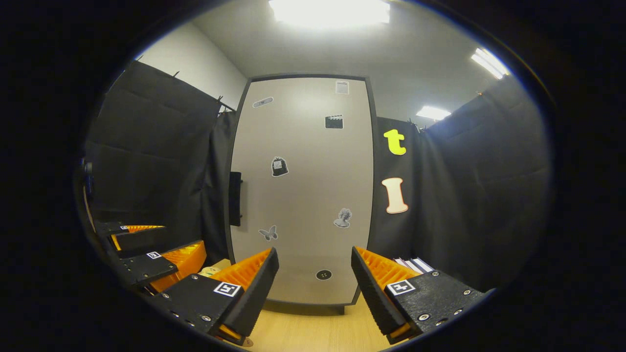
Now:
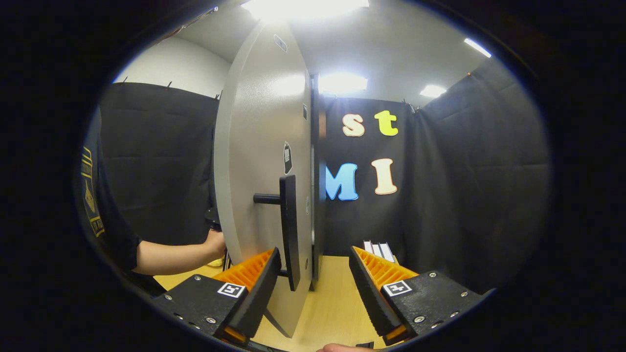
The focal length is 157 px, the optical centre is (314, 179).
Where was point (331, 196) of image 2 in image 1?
hidden
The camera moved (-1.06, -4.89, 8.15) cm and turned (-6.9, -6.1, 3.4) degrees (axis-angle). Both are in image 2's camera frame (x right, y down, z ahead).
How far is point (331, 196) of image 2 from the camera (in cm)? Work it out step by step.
Same point in image 1: hidden, so can't triangulate
Estimated depth ≈ 92.2 cm
